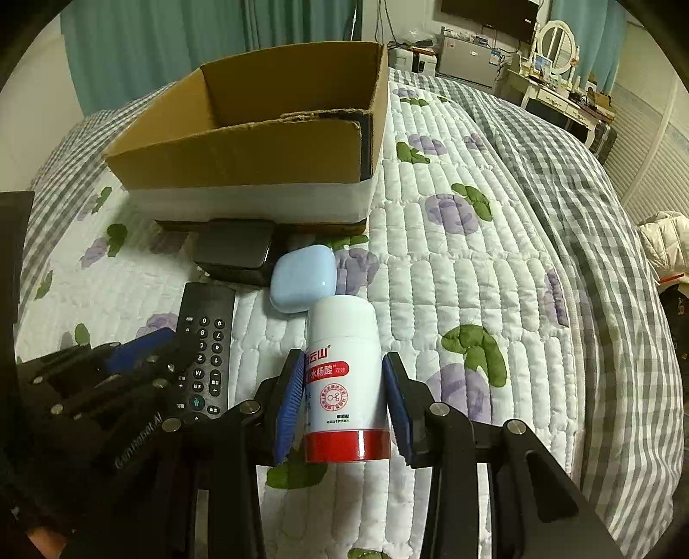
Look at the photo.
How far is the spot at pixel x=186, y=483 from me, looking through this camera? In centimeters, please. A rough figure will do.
5 cm.
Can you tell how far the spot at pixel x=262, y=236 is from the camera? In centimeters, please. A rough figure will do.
19 cm.
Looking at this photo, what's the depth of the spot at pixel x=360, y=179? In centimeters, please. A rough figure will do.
16 cm.
